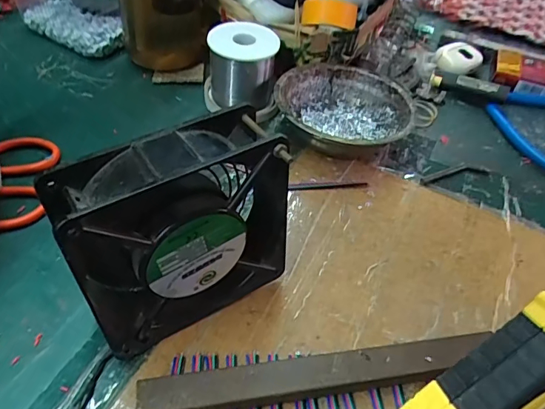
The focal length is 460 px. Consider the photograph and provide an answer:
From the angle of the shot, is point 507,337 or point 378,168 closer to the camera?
point 507,337

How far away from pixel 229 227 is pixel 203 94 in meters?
0.245

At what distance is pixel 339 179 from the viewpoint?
15.55 inches

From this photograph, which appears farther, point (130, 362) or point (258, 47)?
point (258, 47)

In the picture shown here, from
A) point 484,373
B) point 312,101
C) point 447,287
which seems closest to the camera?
point 484,373

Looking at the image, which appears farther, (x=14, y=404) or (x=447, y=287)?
(x=447, y=287)

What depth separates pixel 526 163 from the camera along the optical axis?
436mm

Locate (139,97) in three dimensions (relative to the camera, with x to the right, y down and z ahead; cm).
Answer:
(-13.2, -10.6, 45.3)

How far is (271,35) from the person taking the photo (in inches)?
16.79

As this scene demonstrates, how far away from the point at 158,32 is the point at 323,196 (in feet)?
0.834

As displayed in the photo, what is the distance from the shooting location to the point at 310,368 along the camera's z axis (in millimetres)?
262

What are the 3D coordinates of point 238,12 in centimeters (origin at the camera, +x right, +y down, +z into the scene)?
(-3.4, -19.6, 46.5)

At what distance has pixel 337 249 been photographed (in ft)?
1.122

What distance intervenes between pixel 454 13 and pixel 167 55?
44.5 cm

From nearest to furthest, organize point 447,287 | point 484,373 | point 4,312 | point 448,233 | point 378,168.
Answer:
point 484,373 < point 4,312 < point 447,287 < point 448,233 < point 378,168

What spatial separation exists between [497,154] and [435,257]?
16.3 centimetres

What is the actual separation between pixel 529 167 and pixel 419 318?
21.5cm

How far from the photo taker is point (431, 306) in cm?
31.8

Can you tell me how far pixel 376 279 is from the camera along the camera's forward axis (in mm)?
328

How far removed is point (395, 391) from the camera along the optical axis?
27.3cm

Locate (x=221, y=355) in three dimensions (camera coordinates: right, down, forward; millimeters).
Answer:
(-31, 92, 278)

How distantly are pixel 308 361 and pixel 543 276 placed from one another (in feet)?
0.670

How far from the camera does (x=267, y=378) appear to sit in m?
0.254
